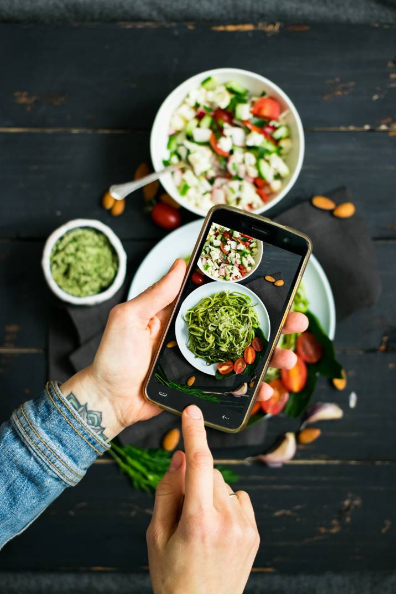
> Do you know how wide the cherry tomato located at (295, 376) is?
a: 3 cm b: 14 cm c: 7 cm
a: 3 cm
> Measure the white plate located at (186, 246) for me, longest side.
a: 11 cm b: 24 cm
b: 24 cm
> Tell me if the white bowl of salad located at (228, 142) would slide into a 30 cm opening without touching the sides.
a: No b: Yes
b: Yes
